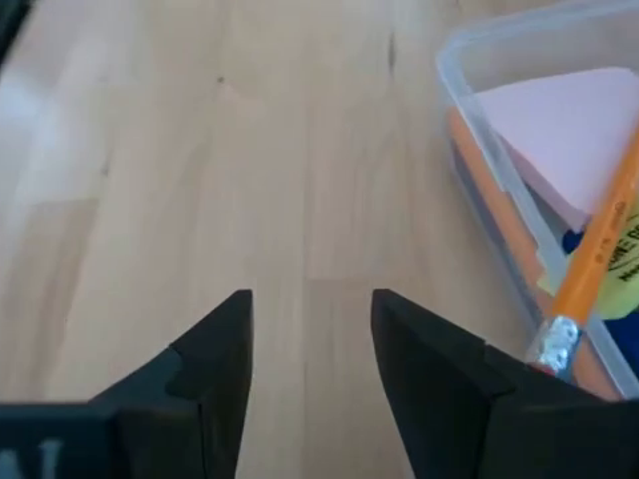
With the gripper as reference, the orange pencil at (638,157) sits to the right.
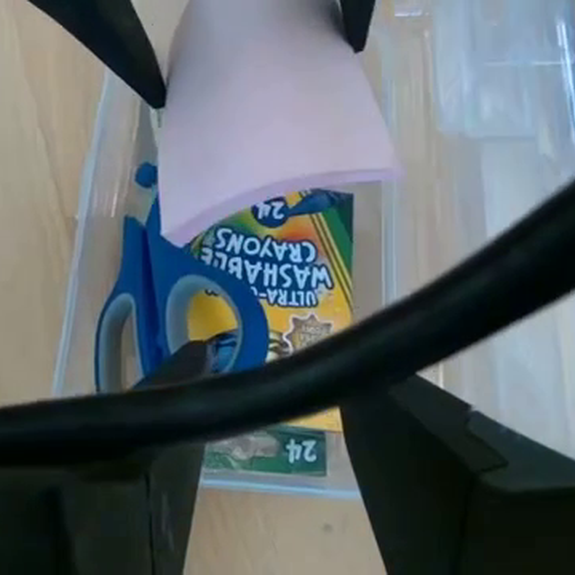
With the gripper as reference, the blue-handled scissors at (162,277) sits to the left.
